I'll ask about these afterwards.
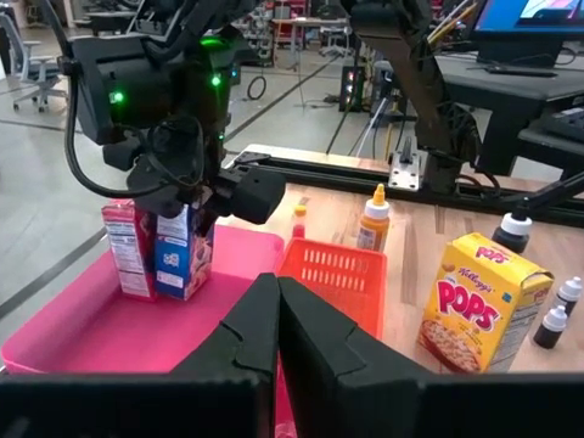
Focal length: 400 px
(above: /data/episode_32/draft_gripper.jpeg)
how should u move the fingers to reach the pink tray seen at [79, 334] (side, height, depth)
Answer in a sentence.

The hand-frame displacement from the fingertips to the pink tray seen at [79, 334] is 17.9 centimetres left, 19.5 centimetres down and 24.8 centimetres forward.

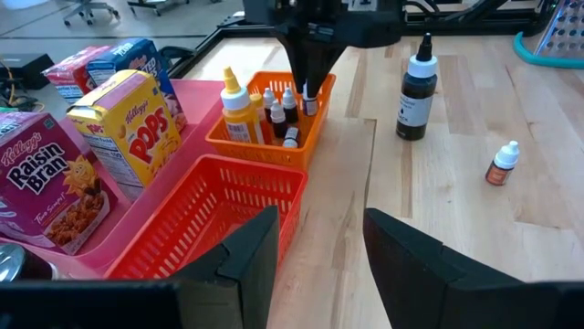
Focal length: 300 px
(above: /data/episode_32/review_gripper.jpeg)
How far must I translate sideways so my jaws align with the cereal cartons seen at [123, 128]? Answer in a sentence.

The off-center distance of the cereal cartons seen at [123, 128] from the gripper centerline is 16.3 centimetres left.

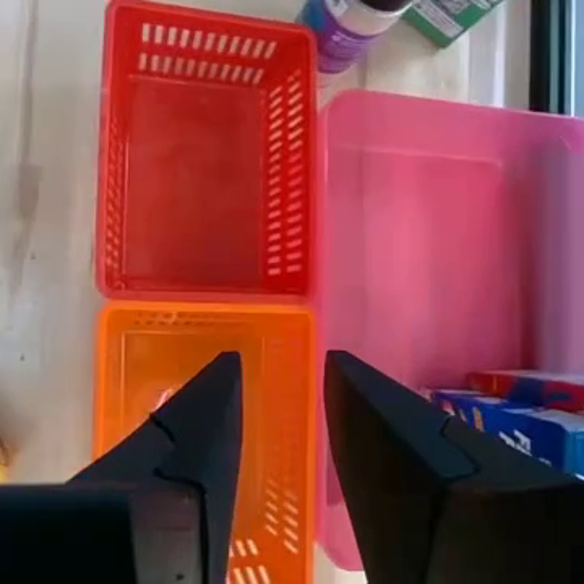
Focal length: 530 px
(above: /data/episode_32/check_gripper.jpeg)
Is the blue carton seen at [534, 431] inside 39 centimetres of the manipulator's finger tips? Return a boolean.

True

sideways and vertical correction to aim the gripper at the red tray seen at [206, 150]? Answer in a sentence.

To point right at the red tray seen at [206, 150], I need to shift 3.5 centimetres left and 2.2 centimetres up.

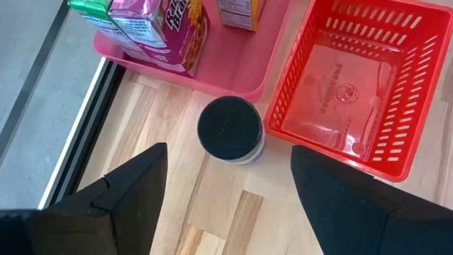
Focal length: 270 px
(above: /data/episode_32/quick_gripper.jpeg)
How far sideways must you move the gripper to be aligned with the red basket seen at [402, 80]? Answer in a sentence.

The side offset from the fingertips to the red basket seen at [402, 80] works out to 17.7 centimetres right.

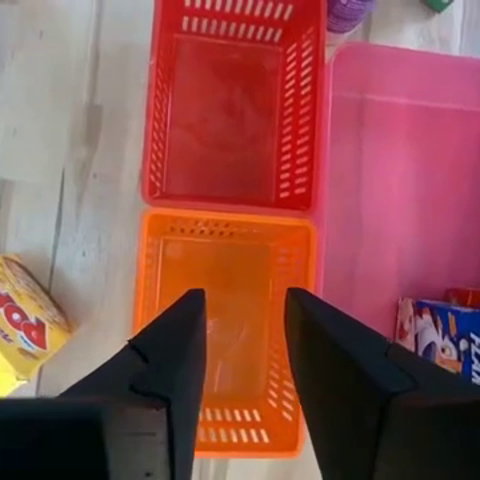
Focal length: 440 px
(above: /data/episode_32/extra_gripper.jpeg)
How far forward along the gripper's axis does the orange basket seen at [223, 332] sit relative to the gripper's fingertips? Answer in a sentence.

The fingertips would draw level with the orange basket seen at [223, 332] after a forward move of 18.7 centimetres.

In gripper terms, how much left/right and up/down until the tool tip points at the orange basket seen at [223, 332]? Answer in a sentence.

Lining up the fingers on the orange basket seen at [223, 332] means moving them 0.5 centimetres left and 12.5 centimetres down.

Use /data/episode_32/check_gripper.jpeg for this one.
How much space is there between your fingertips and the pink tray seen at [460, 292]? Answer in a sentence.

The gap between the jaw tips and the pink tray seen at [460, 292] is about 29.4 centimetres.

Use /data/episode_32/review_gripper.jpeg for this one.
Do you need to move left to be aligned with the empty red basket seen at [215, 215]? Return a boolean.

True

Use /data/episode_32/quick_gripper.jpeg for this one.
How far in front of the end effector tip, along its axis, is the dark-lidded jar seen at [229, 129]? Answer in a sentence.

Projected onto the approach axis, the distance from the fingertips to the dark-lidded jar seen at [229, 129] comes to 7.0 centimetres.

